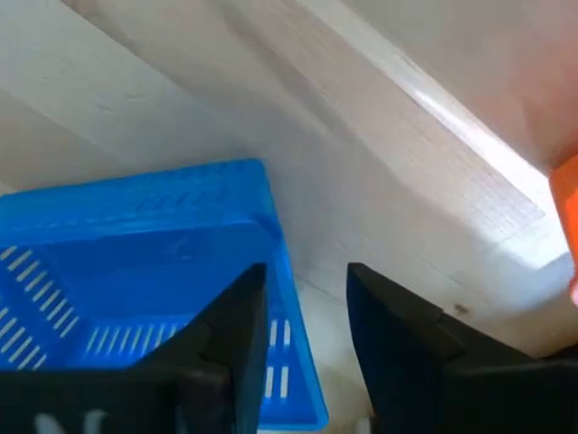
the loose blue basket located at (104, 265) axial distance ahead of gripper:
79 millimetres
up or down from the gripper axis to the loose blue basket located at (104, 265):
down
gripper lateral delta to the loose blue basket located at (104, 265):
94 millimetres left
